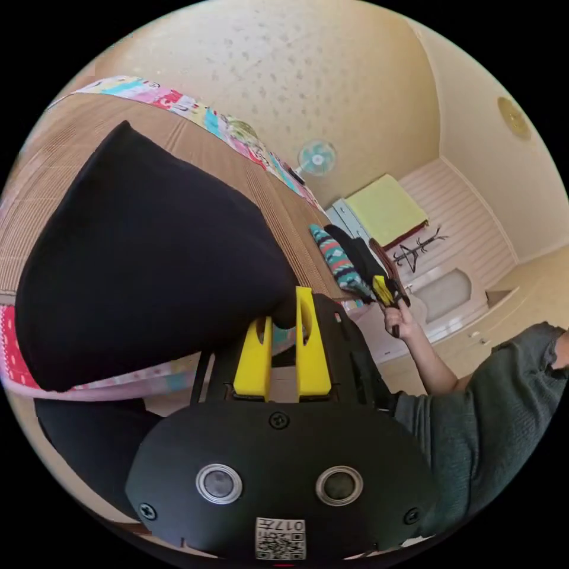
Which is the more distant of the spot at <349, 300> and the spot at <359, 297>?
the spot at <359, 297>
